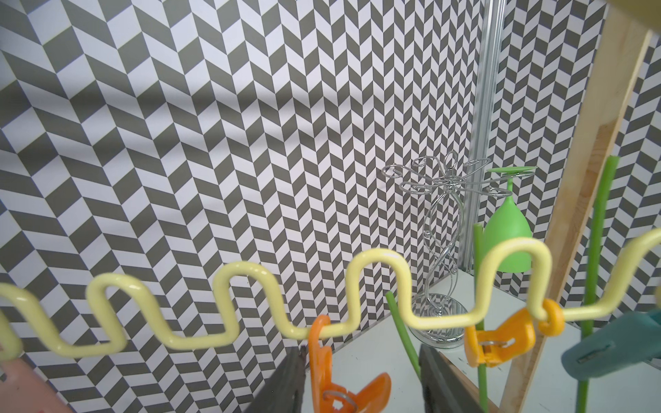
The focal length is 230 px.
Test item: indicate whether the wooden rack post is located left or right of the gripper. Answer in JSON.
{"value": "right"}
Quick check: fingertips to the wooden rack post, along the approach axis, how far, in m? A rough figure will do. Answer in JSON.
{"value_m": 0.15}
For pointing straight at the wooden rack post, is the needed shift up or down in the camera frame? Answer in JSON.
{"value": "up"}
